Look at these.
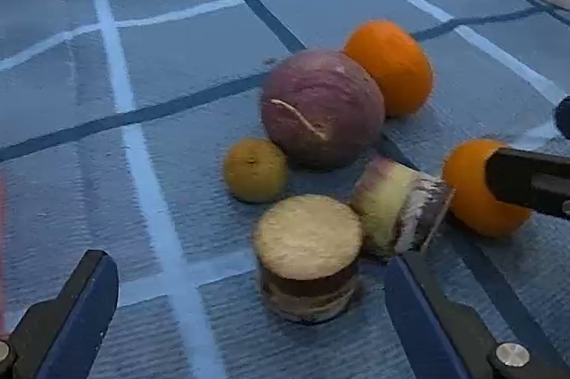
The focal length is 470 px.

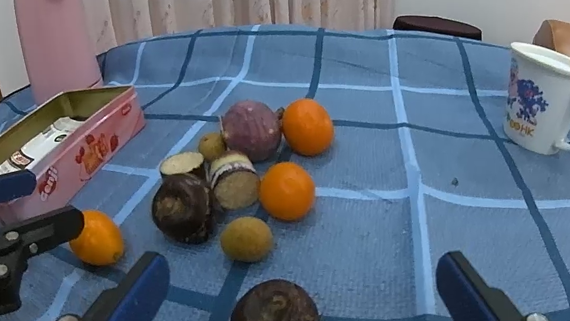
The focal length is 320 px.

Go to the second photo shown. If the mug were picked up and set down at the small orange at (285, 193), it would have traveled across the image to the left.
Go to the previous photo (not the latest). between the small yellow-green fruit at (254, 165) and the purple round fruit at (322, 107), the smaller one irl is the small yellow-green fruit.
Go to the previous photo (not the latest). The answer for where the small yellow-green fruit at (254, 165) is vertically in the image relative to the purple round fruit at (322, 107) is down.
